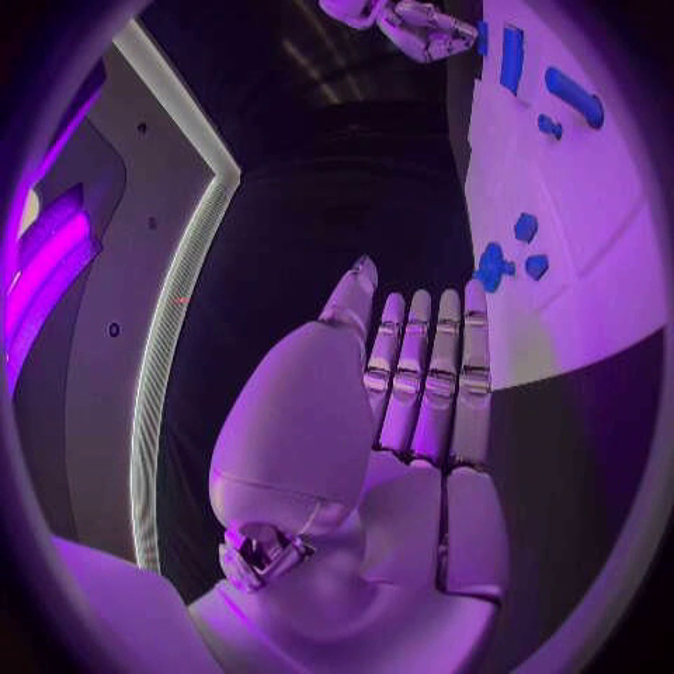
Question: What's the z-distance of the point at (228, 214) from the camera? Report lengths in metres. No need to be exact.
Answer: 1.26 metres or so.

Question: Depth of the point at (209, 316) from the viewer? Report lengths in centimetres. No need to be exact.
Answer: Around 94 centimetres.

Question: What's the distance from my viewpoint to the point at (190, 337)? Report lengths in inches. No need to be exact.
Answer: Close to 38 inches.

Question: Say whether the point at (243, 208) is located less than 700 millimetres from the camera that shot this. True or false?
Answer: false

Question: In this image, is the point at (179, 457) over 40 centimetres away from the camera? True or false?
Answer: true

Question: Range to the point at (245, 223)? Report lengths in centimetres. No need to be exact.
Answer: Close to 108 centimetres.

